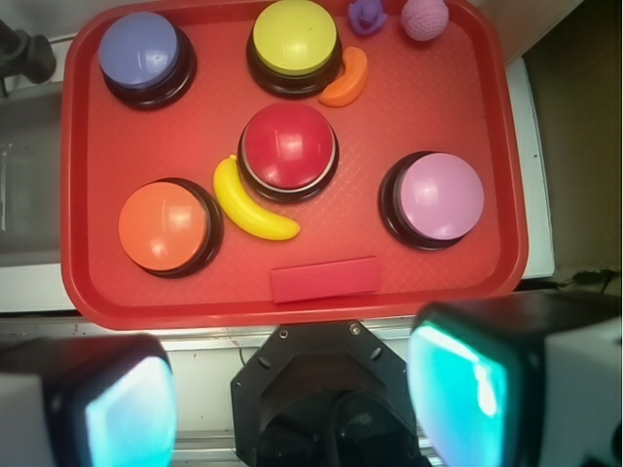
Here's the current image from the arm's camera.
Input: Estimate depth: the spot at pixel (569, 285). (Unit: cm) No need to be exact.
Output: Depth: 28 cm.
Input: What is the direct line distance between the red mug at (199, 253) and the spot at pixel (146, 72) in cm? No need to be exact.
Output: I'd need a view that shows the red mug, and this one doesn't.
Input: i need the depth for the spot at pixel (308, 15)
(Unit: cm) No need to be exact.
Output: Maybe 27 cm.
